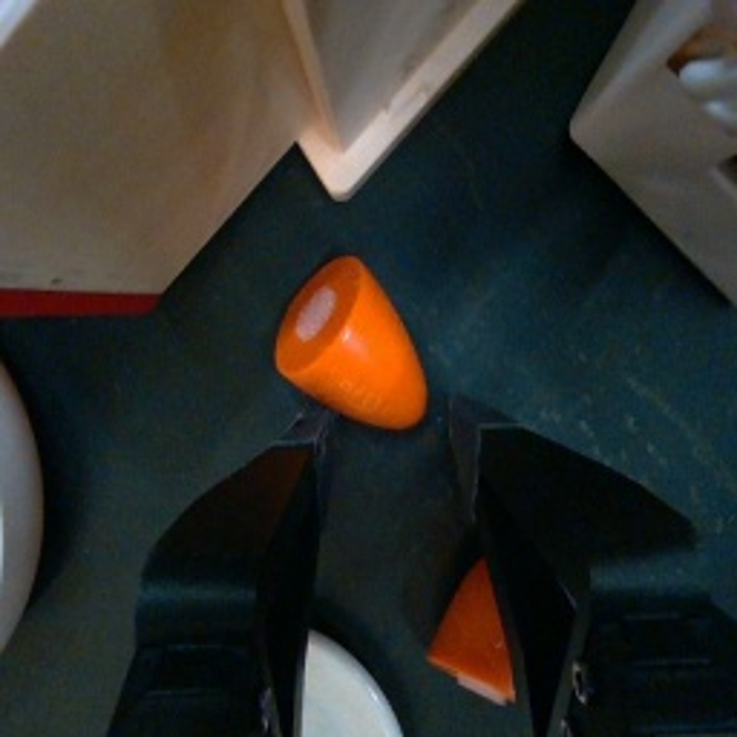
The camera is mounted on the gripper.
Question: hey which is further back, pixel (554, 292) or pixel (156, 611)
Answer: Pixel (554, 292)

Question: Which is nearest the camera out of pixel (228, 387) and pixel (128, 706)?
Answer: Pixel (128, 706)

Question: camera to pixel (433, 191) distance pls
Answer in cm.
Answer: 15 cm

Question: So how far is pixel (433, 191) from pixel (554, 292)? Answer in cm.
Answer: 5 cm

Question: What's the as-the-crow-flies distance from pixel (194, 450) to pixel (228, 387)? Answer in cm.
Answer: 2 cm

